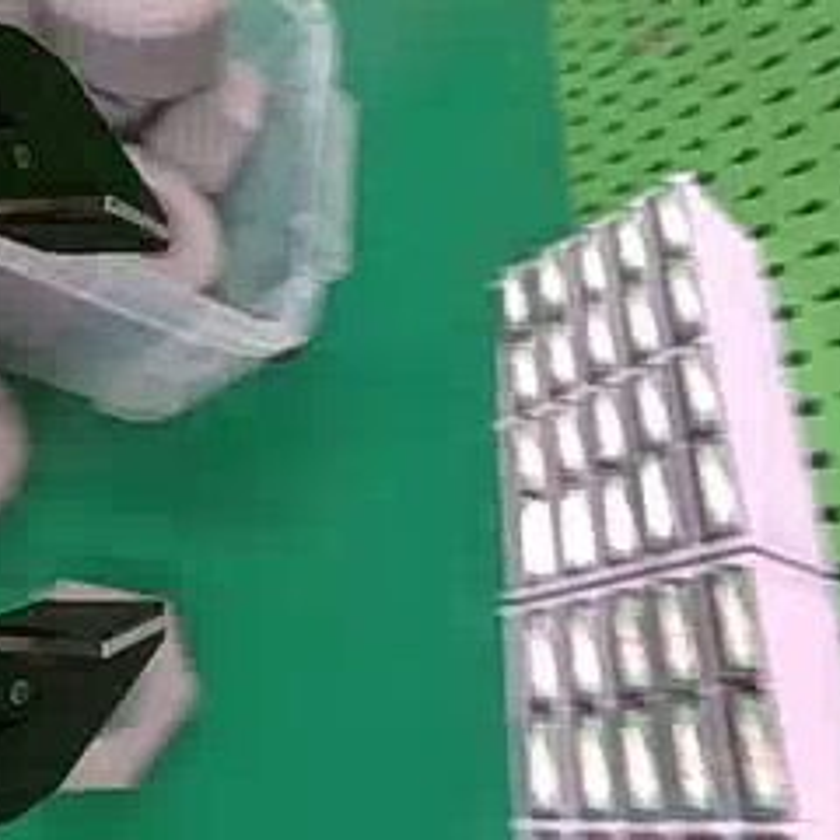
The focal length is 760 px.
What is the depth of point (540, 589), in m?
0.620
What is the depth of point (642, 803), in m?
0.499
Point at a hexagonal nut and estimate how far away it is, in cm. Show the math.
Pixel: (204, 131)
Edge pixels: (177, 167), (263, 80)
Apparent size = √((263 - 177)² + (167 - 80)²) = 122 px
True size ≈ 8.0 cm
Depth = focal length × true size / apparent size = 760 × 8.0 / 122 = 49.8 cm
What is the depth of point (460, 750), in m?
0.551
